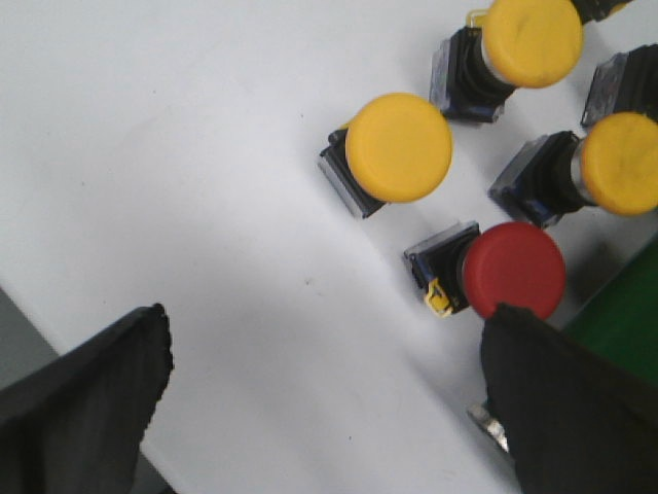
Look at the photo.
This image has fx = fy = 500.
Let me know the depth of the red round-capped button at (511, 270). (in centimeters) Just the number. 18.0
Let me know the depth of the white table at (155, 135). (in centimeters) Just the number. 23.7
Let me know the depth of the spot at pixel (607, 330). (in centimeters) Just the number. 19.2
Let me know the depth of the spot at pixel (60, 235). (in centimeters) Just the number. 22.9
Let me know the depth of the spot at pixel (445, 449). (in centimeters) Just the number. 25.1
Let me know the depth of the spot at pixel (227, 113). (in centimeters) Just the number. 24.2
